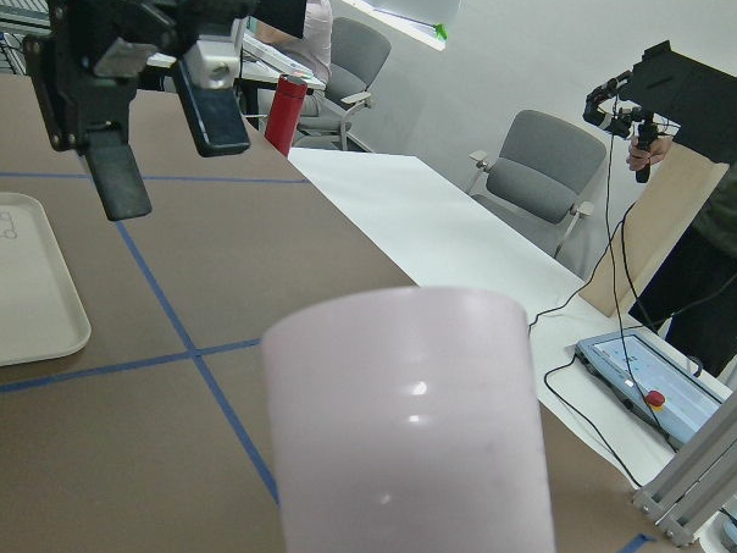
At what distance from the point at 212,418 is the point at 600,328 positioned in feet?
3.114

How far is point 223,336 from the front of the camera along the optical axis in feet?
2.156

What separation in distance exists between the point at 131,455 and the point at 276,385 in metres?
0.421

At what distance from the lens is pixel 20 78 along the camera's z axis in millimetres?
1060

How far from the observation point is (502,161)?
2700mm

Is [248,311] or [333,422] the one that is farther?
[248,311]

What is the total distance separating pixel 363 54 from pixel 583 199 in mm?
1389

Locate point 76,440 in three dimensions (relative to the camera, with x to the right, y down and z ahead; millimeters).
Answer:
(-251, 140, 485)

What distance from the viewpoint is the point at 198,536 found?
0.450 m

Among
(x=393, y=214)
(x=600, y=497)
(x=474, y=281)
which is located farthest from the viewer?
(x=393, y=214)

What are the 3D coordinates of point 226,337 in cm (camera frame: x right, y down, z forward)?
(-16.5, 7.1, 65.6)

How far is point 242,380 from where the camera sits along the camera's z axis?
609mm

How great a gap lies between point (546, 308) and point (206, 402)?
869 mm

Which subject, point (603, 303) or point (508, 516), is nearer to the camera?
point (508, 516)

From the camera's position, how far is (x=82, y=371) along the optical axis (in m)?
0.547

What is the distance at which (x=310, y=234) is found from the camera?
930mm

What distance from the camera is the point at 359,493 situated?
11.6cm

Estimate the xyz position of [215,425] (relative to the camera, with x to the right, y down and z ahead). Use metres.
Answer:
(-0.148, 0.144, 0.546)

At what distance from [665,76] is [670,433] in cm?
72.3

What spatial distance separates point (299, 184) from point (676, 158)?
0.775 meters

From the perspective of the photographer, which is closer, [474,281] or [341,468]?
[341,468]

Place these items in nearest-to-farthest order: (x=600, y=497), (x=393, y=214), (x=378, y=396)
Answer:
(x=378, y=396) < (x=600, y=497) < (x=393, y=214)

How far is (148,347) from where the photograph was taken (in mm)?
602
